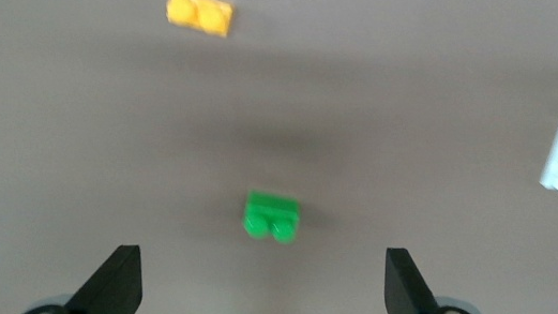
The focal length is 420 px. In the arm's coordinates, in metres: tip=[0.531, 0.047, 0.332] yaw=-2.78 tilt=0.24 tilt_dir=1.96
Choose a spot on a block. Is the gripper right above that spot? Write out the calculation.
Block: pixel (204, 14)
Going straight down, the gripper lands at: (280, 60)
Error right in the picture ≈ -0.076 m
Error up in the picture ≈ 0.061 m
Picture right, in the arm's axes = (cos(yaw), sin(yaw)) = (cos(-2.78), sin(-2.78)) = (-0.935, -0.354)
Picture up, in the arm's axes = (-sin(yaw), cos(yaw)) = (0.354, -0.935)
Move = error right · picture right + error up · picture up = -0.076 · (-0.935, -0.354) + 0.061 · (0.354, -0.935) = (0.093, -0.030) m
Target = tip + move = (0.531, 0.047) + (0.093, -0.030) = (0.624, 0.017) m
Length of the move = √(0.093² + (-0.030)²) = 0.098 m
Lined up (within 0.02 m)? 0.098 ≥ 0.02, so no
